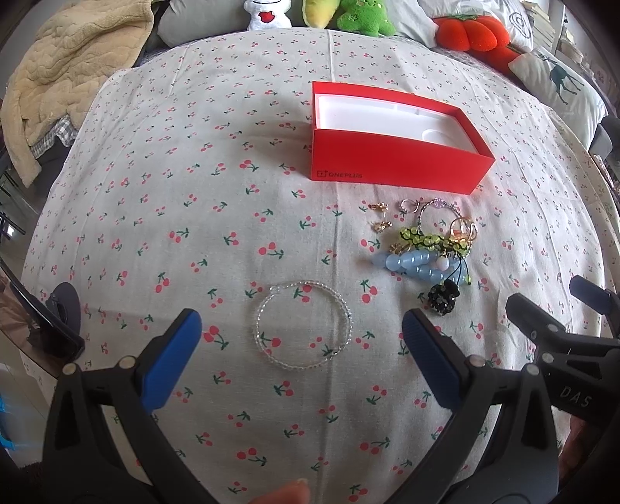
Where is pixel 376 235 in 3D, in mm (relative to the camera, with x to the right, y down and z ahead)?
(62, -7, 186)

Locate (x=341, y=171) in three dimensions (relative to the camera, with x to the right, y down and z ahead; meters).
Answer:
(0.036, -0.063, 0.198)

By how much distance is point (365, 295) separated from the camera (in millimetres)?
160

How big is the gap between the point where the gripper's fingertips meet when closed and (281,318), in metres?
0.03

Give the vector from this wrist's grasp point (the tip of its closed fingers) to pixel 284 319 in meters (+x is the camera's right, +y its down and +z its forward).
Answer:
(-0.010, 0.014, 0.021)

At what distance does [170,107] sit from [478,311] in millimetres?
462

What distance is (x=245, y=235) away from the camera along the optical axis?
18.2 centimetres

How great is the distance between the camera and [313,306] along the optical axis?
156 millimetres

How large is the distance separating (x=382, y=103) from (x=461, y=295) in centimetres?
20.1

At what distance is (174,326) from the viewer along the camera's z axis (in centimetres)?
8.5

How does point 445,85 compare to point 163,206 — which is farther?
point 445,85

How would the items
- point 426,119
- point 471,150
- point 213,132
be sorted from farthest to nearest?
point 213,132 > point 426,119 > point 471,150

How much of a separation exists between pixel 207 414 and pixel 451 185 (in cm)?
28.3

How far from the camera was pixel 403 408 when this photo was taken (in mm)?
116

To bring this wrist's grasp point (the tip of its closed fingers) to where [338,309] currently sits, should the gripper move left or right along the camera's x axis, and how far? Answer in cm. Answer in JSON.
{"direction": "right", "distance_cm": 2.6}

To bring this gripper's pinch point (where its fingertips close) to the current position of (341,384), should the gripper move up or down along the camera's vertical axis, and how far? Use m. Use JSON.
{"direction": "down", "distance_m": 0.052}

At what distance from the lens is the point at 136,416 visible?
0.127 feet

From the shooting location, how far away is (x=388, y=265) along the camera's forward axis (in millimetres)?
163

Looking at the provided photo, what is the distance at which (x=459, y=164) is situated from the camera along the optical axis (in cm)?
17.4

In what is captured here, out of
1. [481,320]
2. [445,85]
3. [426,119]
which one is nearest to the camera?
[481,320]

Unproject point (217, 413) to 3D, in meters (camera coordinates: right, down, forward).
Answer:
(-0.052, 0.108, 0.118)

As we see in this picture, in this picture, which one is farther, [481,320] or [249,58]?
[249,58]

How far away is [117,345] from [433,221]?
0.949ft

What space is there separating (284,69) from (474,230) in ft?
1.19

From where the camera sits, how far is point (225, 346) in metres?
0.14

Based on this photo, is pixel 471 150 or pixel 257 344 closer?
pixel 257 344

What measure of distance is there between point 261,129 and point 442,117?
209 millimetres
